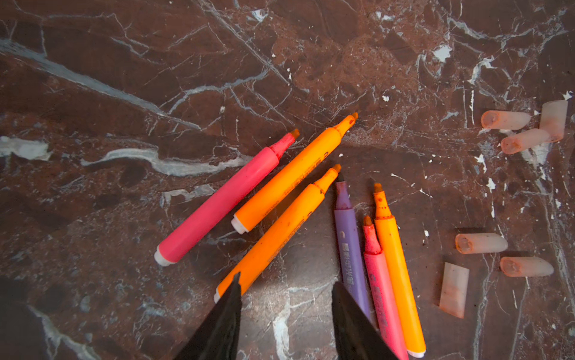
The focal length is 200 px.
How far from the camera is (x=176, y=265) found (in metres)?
0.14

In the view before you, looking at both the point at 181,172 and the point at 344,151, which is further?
the point at 344,151

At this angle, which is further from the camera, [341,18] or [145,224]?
[341,18]

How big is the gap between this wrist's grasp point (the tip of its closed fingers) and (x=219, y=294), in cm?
5.6

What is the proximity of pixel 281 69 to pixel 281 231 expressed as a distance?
11.8 centimetres

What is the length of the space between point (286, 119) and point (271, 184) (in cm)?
5.2

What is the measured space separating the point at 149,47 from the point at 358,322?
19.8 cm

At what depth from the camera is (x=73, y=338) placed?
0.12 metres

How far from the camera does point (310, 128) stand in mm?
162

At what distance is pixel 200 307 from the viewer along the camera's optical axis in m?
0.14

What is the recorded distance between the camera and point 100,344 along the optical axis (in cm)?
12.7

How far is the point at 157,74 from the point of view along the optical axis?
14.5cm

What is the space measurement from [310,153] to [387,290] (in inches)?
4.31

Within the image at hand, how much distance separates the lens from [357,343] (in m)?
0.06

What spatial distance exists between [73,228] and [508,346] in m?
0.35

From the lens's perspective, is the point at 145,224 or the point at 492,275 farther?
the point at 492,275

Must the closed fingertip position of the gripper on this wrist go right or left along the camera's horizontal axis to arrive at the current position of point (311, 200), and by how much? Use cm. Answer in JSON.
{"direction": "right", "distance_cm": 1.8}

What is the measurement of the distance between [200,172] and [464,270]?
21.7 centimetres

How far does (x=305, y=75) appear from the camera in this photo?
16.5 cm

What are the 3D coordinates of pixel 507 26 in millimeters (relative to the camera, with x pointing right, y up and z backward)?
(228, 147, -208)

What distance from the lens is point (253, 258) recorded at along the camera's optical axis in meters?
0.13

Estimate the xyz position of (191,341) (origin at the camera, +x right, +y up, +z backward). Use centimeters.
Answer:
(-3.0, -4.7, -6.3)

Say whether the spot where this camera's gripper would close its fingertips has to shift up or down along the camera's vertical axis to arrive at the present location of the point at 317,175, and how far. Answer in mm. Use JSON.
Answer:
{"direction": "up", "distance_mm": 54}

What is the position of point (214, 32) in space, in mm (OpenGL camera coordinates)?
(-56, 105, -155)

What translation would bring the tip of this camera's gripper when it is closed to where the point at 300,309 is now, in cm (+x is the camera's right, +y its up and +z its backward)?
(1.1, -3.9, -5.5)
